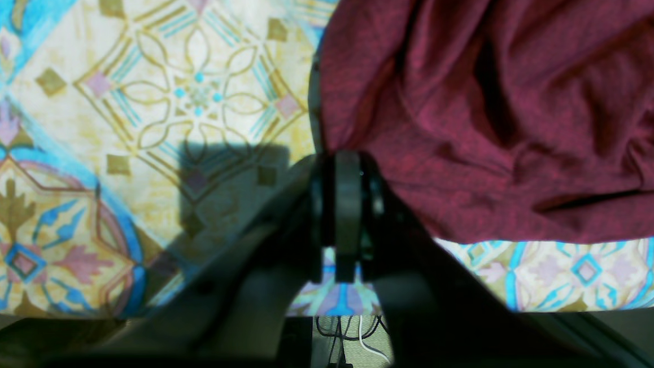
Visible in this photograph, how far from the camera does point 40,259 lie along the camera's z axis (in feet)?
0.389

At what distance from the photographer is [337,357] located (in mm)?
1007

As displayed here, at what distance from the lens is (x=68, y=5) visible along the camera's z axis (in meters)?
0.103

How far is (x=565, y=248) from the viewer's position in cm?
13.9

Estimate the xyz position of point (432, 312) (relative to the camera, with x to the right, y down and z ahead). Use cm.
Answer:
(2.1, 2.6, 5.9)

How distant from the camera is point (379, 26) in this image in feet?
0.357

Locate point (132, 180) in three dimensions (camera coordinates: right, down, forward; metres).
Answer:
(-0.071, -0.001, 0.116)

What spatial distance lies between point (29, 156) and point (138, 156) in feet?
0.118

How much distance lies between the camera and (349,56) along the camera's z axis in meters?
0.108

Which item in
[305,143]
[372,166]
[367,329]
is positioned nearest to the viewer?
[372,166]

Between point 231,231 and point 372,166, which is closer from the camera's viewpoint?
point 372,166

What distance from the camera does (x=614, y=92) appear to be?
0.122 m

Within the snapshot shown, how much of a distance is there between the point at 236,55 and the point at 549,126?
0.127 metres

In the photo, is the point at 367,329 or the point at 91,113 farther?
the point at 367,329

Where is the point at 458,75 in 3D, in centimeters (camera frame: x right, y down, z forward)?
(5.3, -4.3, 12.0)

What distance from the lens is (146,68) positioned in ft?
0.357

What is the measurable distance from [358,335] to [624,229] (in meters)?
1.015

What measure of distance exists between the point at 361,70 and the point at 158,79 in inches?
2.76

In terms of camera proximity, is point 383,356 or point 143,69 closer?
point 143,69

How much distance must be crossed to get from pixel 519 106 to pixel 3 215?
199mm

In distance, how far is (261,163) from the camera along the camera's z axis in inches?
4.65

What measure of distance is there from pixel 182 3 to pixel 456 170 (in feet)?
0.385

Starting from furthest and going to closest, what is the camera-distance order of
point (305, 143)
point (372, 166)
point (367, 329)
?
1. point (367, 329)
2. point (305, 143)
3. point (372, 166)
